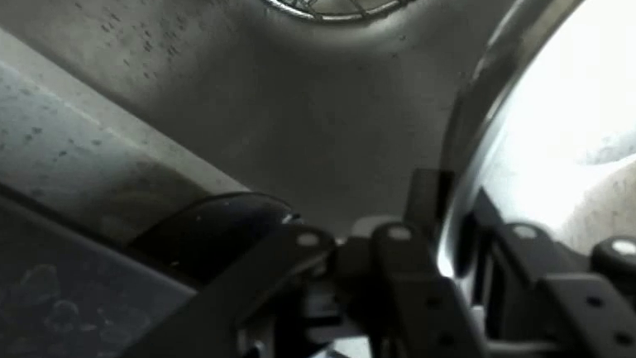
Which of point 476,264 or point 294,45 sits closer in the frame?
point 476,264

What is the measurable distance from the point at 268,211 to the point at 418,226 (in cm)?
9.7

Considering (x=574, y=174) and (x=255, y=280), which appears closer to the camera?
(x=255, y=280)

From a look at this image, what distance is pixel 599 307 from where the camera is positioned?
9.7 cm

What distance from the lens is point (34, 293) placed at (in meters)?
0.163

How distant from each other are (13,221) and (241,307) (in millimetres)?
70

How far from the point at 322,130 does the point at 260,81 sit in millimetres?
48

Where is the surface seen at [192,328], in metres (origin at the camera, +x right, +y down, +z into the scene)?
(-0.020, 0.024, 0.098)

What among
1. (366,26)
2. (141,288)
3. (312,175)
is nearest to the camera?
(141,288)

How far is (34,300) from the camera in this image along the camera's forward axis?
16.6 centimetres

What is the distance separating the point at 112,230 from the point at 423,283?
0.515ft

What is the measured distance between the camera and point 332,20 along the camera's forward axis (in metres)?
0.443

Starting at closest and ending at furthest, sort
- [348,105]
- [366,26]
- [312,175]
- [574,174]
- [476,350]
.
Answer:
[476,350]
[574,174]
[312,175]
[348,105]
[366,26]

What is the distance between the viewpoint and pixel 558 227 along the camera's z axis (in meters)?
0.210

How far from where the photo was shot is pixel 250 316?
0.101 meters

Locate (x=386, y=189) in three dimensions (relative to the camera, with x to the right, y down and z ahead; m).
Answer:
(0.040, 0.006, 0.352)

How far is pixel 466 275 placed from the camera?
0.142m

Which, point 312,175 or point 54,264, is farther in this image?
point 312,175

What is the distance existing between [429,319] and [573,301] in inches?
0.96

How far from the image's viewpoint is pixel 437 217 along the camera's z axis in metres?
0.140

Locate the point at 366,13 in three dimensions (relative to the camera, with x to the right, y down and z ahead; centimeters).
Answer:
(3.6, -12.3, 44.5)

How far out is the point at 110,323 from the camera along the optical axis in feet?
0.589

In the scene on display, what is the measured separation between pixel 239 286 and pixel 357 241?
0.029 m
